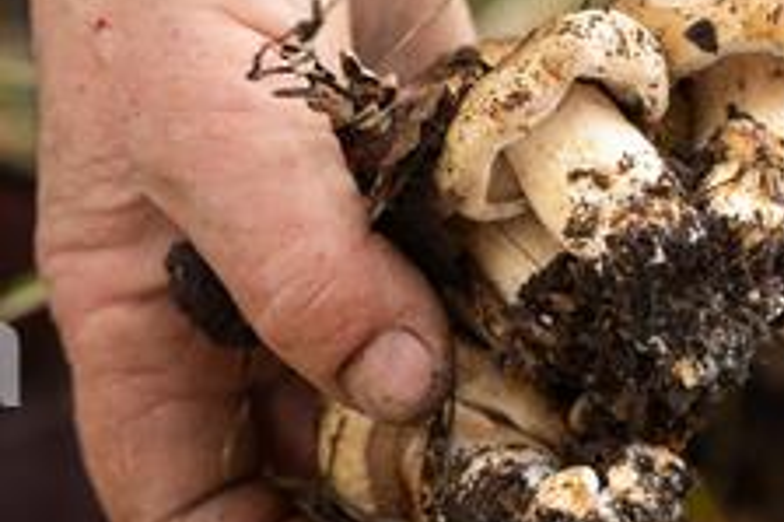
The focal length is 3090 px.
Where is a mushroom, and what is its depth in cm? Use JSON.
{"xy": [575, 218], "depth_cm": 43.3}
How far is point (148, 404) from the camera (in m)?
0.478
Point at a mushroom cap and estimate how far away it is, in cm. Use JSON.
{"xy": [782, 29], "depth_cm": 44.3}
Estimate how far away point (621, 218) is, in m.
0.432
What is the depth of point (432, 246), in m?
0.457
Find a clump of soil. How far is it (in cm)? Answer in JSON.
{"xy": [652, 327], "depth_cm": 43.1}
